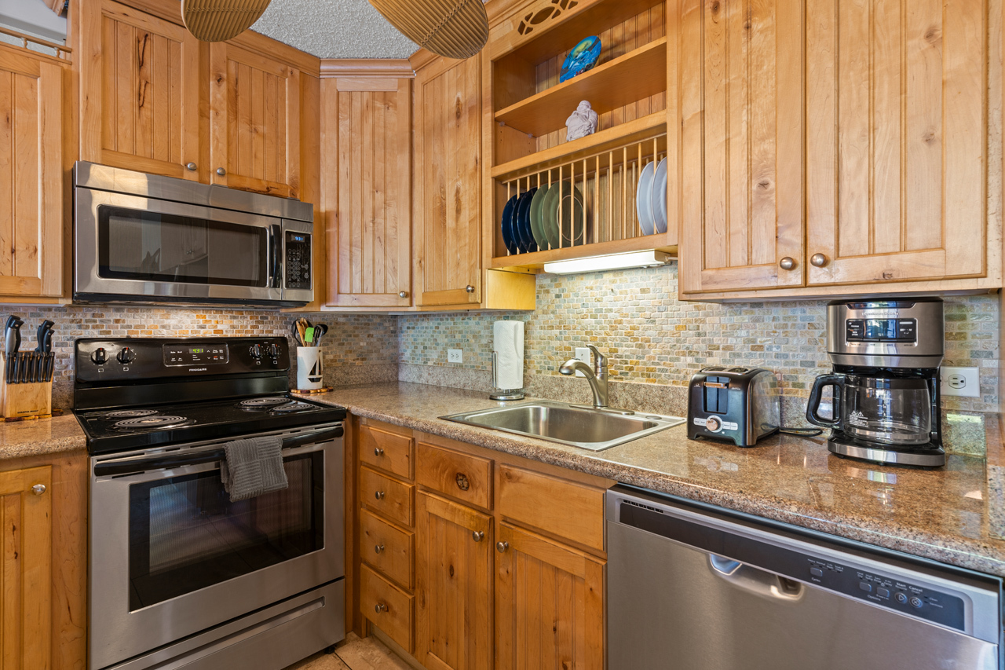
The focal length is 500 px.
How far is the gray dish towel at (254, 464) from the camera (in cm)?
170.3
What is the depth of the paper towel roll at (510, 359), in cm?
211.7
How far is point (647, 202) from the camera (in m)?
1.584
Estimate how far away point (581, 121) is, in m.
1.782
